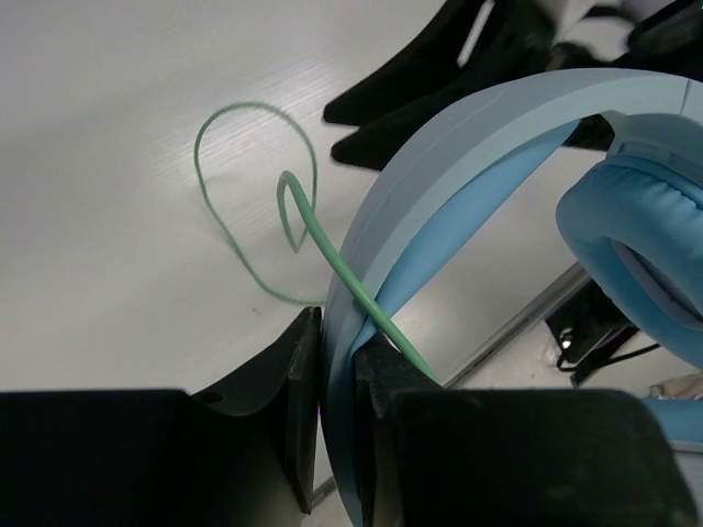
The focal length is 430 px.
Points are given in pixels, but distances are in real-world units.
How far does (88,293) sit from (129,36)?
23.9 centimetres

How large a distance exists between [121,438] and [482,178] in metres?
0.10

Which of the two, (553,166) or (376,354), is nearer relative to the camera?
(376,354)

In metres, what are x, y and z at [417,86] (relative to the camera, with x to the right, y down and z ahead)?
(0.040, -0.117, 0.272)

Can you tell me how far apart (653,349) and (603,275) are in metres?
0.56

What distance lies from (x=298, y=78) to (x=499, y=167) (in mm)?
392

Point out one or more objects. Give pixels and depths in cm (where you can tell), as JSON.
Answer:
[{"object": "headband", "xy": [472, 143], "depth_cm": 10.3}, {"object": "cable", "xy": [363, 296]}]

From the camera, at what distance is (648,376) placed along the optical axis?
1.998 ft

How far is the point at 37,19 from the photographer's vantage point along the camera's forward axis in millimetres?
370

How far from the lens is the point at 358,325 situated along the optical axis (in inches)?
4.30

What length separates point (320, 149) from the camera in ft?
1.50

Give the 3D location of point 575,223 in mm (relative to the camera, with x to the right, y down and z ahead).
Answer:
(86, -18, 167)

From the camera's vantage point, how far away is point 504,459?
0.099 feet

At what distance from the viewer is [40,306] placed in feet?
1.19

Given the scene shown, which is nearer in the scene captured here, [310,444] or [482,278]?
[310,444]

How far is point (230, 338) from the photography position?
418mm

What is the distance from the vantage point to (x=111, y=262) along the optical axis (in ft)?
1.26

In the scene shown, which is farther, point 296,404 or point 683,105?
point 683,105
